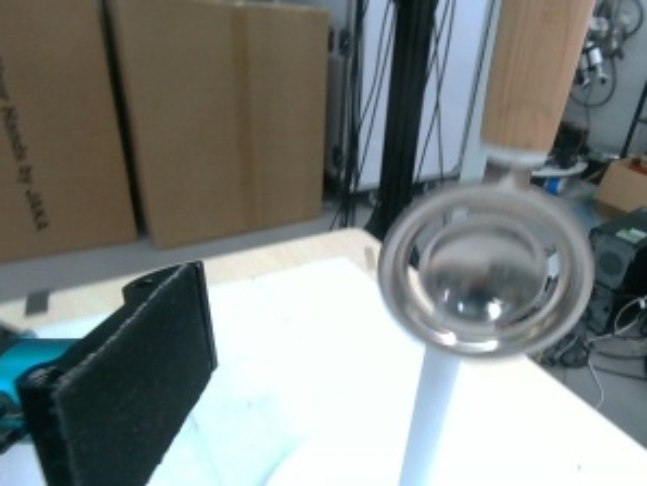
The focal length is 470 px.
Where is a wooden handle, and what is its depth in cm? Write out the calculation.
Pixel: (541, 24)
Edges: (493, 62), (572, 79)
Apparent span = sqrt((572 - 493)**2 + (79 - 62)**2) = 81 px
Actual span ~ 2.2 cm
Depth = focal length * actual span / apparent span = 470 * 2.2 / 81 = 12.8 cm
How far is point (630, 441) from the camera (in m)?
0.42
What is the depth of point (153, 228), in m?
1.82
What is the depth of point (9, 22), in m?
1.39
